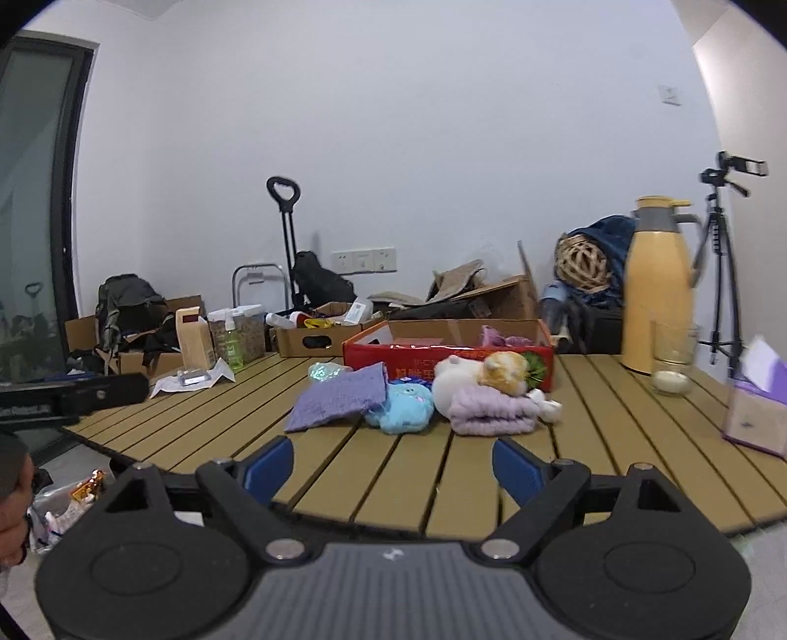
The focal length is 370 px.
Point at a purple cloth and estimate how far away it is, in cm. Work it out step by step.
Position in the image: (340, 397)
Edge pixels: (292, 408), (388, 382)
Size in pixels = √((388 − 292)² + (408 − 382)²) = 99 px
Physical size ≈ 13.1 cm
Distance = focal length × physical size / size in pixels = 370 × 13.1 / 99 = 49.0 cm
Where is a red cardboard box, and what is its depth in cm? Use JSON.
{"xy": [443, 352], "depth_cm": 53.2}
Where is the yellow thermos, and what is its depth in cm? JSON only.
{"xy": [657, 305], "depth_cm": 49.2}
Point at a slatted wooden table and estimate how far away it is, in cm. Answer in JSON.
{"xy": [590, 433], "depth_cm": 37.3}
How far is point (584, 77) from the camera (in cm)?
93.1
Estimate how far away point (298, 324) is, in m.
0.84
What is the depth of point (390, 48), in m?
1.08
